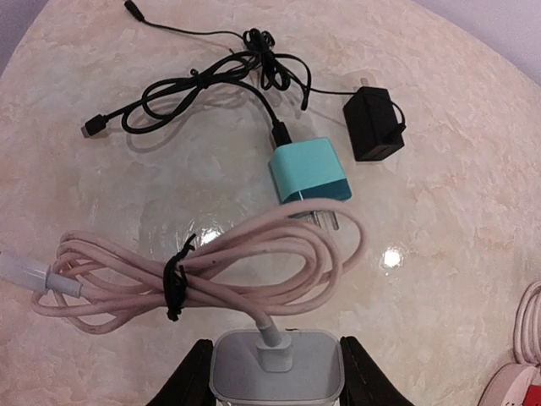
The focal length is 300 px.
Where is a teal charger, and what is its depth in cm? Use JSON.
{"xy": [310, 172], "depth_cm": 18.4}
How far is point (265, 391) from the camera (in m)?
0.075
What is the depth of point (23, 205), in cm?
16.0
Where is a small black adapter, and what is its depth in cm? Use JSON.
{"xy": [372, 124], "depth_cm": 19.8}
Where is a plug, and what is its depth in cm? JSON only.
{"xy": [275, 365], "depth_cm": 7.8}
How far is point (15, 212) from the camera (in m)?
0.157
